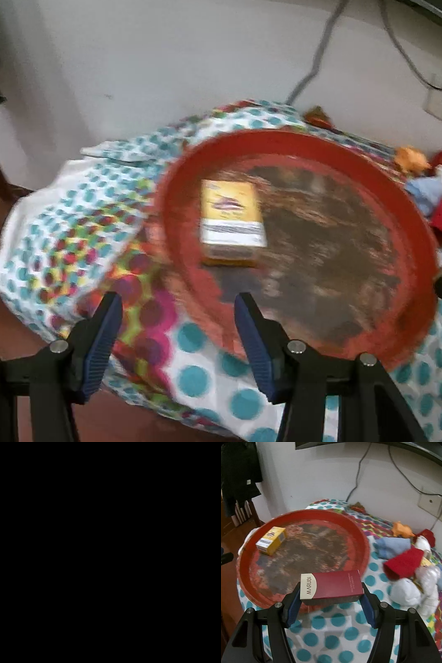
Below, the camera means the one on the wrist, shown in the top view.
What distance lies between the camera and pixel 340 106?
0.44 metres

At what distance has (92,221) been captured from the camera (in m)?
0.38

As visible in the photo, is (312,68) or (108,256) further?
(312,68)

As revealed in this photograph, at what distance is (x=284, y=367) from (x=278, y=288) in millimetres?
150

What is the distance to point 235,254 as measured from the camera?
0.714 feet

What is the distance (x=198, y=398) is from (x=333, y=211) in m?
0.25

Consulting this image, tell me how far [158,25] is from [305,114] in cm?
35.7

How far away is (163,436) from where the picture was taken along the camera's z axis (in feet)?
1.72

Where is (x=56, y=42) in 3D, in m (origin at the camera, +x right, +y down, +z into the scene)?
(-0.422, -0.506, 0.462)

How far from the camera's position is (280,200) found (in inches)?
11.80

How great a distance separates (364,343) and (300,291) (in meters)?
0.08

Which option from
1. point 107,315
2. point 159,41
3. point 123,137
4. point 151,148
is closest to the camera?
point 107,315

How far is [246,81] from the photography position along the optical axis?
468 mm

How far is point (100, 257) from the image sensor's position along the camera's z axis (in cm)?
33.4

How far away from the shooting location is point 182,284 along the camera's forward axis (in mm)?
171

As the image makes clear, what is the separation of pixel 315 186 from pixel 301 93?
24.4 cm

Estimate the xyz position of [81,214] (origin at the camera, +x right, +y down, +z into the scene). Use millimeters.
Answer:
(-245, -12, 402)

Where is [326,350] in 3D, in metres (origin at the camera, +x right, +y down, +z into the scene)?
(0.091, 0.104, 0.179)

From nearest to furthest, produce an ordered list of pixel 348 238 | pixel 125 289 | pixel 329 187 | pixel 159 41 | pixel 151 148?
pixel 125 289
pixel 348 238
pixel 329 187
pixel 159 41
pixel 151 148

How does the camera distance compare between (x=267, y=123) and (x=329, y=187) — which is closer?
(x=329, y=187)

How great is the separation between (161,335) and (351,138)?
48.0cm

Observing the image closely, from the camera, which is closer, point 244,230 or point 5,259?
point 244,230

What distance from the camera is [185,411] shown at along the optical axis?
0.23 metres
